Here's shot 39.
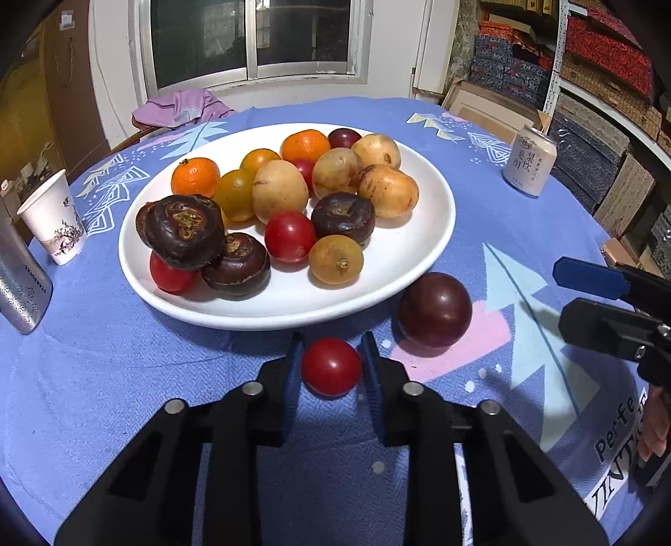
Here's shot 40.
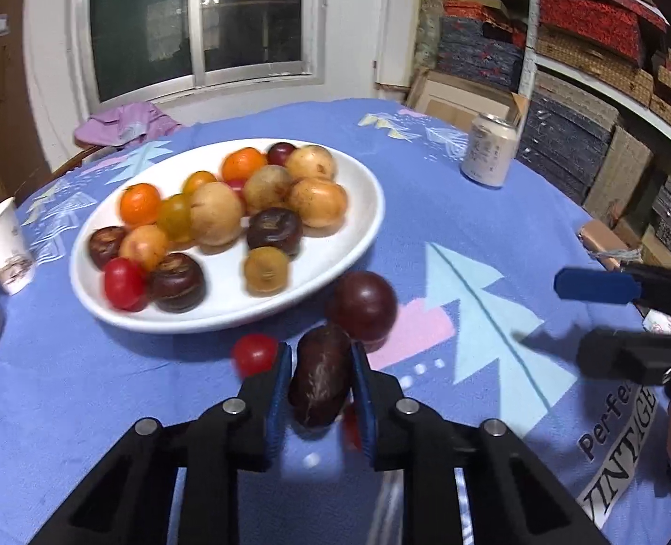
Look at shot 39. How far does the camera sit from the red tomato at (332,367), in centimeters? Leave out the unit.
10.3

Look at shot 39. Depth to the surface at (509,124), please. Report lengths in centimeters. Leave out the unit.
84.6

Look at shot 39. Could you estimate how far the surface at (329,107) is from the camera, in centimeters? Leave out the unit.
42.7

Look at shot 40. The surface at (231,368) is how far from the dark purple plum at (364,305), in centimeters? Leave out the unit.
8.0

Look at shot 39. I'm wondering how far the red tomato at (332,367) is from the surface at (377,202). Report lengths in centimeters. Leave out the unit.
11.0

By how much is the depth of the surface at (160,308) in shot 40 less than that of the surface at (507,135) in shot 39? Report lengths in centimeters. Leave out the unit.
71.8

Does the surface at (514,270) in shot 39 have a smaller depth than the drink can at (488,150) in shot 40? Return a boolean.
True

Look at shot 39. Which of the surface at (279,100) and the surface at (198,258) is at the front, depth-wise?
surface at (198,258)

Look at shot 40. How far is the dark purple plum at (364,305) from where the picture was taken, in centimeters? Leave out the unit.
14.1

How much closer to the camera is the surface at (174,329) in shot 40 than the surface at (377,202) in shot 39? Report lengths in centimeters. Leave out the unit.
4.5

